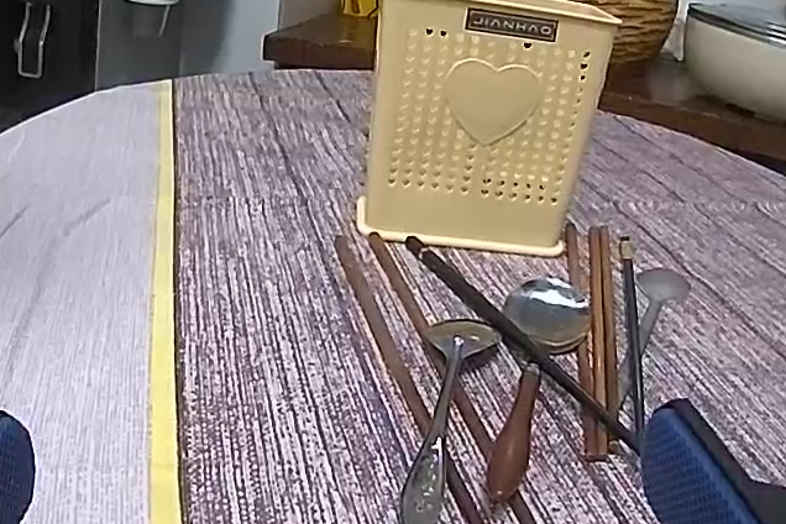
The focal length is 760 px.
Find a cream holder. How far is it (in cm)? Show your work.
Pixel: (491, 121)
Edges: (373, 105), (589, 129)
Size in pixels = sqrt((589 - 373)^2 + (129 - 105)^2) = 217 px
Real size: about 13.2 cm
Distance from the camera = focal length * real size / size in pixels = 760 * 13.2 / 217 = 46.2 cm
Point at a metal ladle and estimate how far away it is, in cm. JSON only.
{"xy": [645, 319], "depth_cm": 39.8}
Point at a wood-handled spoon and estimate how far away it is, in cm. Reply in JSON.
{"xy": [513, 450], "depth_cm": 27.9}
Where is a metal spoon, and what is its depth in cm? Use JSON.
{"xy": [422, 497], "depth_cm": 25.8}
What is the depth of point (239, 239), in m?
0.447
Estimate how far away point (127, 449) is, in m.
0.268
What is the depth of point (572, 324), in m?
0.366
